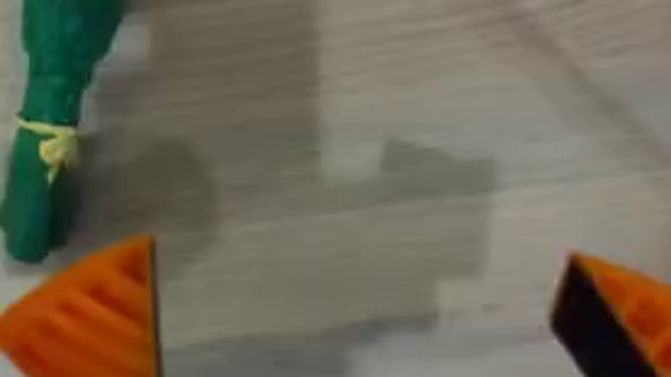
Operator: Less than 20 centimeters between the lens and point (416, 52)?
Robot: no
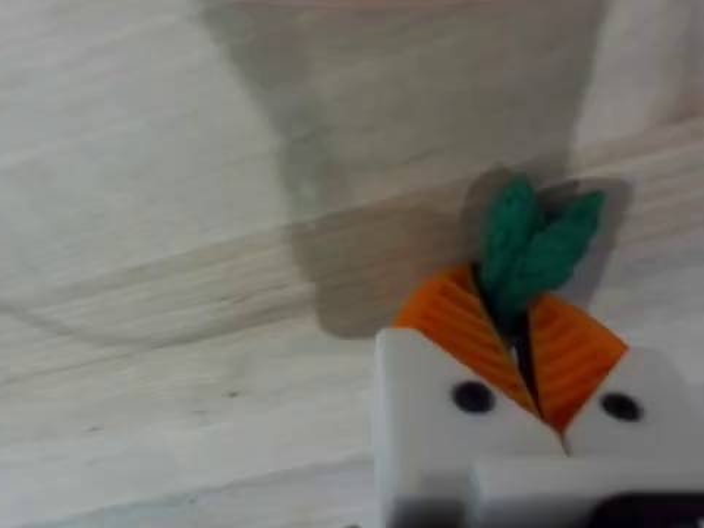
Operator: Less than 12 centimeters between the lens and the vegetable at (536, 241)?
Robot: no
